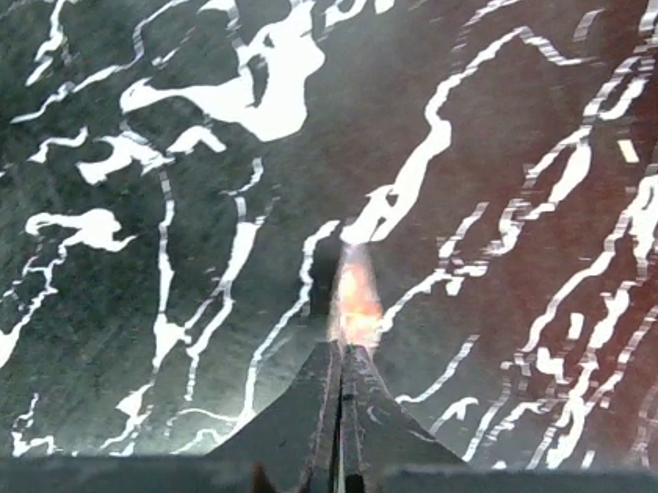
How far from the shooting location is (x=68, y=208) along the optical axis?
14.8cm

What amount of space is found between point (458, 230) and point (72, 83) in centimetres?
12.8

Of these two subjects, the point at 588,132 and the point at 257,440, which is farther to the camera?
the point at 588,132

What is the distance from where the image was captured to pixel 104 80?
149 millimetres

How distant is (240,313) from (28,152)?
68 mm

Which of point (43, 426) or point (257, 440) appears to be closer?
point (257, 440)

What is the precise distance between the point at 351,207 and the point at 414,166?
27mm

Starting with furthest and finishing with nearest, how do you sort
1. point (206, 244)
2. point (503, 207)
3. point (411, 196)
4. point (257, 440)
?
1. point (503, 207)
2. point (411, 196)
3. point (206, 244)
4. point (257, 440)

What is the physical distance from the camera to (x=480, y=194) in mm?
215

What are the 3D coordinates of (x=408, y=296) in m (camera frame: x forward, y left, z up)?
(0.204, -0.027, -0.017)

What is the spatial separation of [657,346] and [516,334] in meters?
0.100

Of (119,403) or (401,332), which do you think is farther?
(401,332)

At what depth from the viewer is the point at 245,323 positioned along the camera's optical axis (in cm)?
17.6

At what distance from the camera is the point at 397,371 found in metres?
0.206

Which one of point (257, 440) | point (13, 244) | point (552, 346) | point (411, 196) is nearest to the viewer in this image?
point (257, 440)

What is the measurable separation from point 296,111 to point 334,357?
0.076 metres

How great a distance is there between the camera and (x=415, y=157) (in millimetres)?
198

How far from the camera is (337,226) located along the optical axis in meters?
0.187

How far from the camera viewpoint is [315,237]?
184mm

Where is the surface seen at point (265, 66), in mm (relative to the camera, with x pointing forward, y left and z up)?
(169, 17, 49)

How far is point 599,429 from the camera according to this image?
0.889 feet

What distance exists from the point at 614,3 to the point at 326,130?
0.455 ft

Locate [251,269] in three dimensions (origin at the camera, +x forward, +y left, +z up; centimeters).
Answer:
(17.5, 2.2, -0.7)
